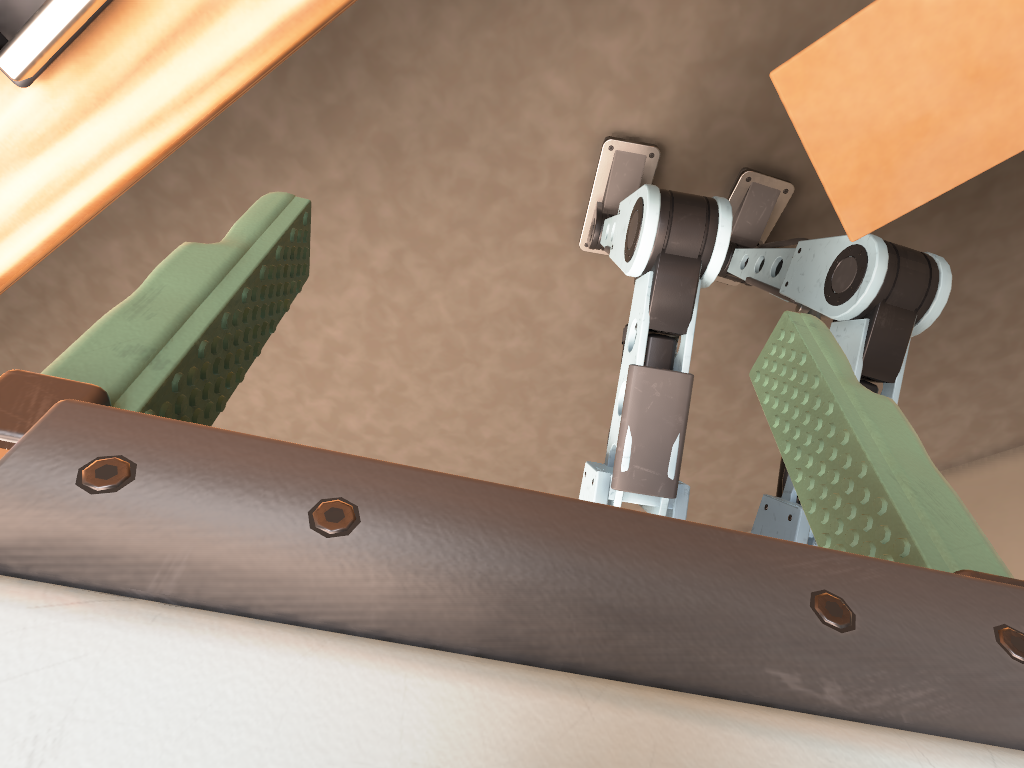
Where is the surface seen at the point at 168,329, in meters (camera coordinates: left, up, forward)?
(0.051, 0.008, 0.094)

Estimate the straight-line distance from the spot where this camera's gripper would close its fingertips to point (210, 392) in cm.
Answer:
7.8

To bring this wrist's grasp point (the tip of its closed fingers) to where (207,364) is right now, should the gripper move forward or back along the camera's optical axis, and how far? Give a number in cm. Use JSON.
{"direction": "back", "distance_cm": 5.1}

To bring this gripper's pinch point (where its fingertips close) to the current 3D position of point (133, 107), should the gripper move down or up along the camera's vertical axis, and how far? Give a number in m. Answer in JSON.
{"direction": "up", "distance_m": 0.113}

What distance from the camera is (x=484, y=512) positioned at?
0.211 feet

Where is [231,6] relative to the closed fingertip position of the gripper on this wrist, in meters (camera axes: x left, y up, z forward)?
(0.132, 0.145, 0.130)

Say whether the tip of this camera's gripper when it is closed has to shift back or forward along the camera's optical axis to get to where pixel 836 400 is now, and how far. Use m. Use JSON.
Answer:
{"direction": "back", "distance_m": 0.028}

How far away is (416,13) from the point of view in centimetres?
93.0

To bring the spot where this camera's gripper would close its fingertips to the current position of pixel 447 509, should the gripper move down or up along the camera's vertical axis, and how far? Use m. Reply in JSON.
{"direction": "down", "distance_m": 0.034}

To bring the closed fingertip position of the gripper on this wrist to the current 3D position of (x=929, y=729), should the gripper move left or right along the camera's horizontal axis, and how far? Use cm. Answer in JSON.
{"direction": "right", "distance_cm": 2.9}

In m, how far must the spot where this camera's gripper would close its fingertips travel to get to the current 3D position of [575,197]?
0.983

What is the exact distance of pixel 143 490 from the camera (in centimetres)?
5.7

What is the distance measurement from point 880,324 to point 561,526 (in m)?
0.693

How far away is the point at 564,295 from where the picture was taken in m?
1.200

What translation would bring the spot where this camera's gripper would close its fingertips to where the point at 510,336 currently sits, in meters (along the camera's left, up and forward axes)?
(0.011, 0.073, 1.114)

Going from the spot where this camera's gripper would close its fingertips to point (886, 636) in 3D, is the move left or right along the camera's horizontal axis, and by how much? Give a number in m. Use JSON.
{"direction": "right", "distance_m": 0.029}

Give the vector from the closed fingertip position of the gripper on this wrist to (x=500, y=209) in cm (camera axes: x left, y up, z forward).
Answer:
(2.8, 28.2, 95.4)

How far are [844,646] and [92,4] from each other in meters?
0.337

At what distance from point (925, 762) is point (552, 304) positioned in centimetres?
117.6

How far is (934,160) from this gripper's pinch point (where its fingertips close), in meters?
0.255
